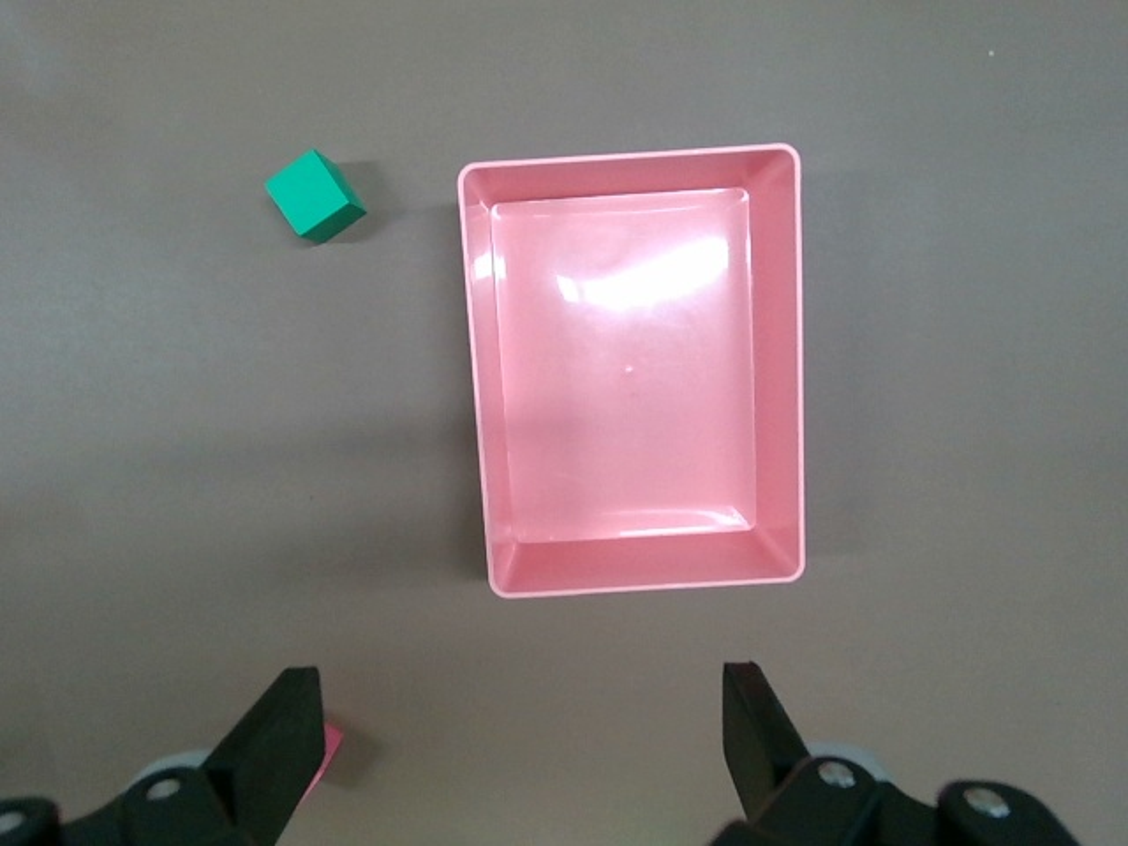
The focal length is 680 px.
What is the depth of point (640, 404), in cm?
59.5
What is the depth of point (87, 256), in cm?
58.0
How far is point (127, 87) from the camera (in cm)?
55.9
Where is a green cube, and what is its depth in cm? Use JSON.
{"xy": [311, 192], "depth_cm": 52.5}
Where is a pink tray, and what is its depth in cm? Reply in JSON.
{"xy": [637, 295], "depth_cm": 58.0}
